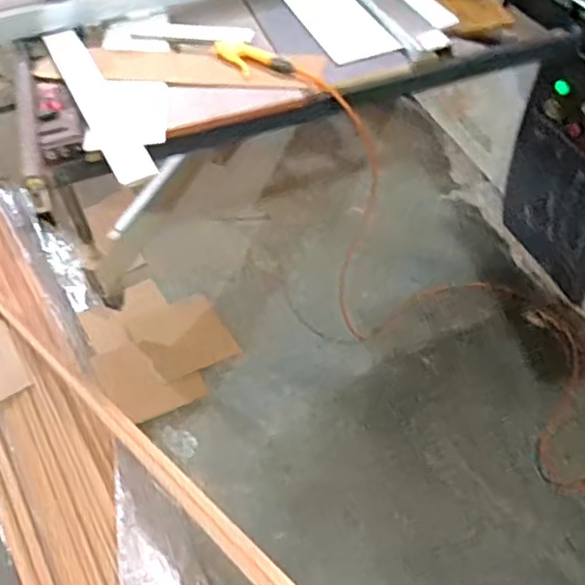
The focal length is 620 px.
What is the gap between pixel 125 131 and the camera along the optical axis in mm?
1115

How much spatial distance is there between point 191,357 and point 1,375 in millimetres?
502

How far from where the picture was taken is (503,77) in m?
1.798

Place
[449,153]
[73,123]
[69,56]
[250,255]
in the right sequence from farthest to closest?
[449,153]
[250,255]
[69,56]
[73,123]

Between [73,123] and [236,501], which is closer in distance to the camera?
[73,123]

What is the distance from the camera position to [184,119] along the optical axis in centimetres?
115.4

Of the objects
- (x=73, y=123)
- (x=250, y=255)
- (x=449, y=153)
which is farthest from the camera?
(x=449, y=153)

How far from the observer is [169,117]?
1152 millimetres

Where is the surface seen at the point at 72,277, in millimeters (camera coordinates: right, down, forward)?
(-720, -50, 2000)

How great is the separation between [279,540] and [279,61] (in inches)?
41.41

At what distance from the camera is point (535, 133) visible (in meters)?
1.668

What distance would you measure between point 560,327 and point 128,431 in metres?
1.280

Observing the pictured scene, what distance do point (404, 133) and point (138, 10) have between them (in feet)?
3.901

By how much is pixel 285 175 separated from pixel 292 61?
0.951 m

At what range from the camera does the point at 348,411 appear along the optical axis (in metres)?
1.616

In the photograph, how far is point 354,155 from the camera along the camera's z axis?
2216 millimetres

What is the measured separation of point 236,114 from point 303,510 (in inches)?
36.19

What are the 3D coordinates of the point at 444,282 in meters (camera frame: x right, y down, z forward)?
(0.463, -0.032, 1.894)

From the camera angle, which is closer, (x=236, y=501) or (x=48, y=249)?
(x=236, y=501)

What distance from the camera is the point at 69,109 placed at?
1.166 meters

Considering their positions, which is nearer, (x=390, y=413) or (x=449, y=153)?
(x=390, y=413)

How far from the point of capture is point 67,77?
1.225 metres

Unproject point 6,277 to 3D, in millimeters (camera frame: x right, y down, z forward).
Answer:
(-825, -44, 1755)
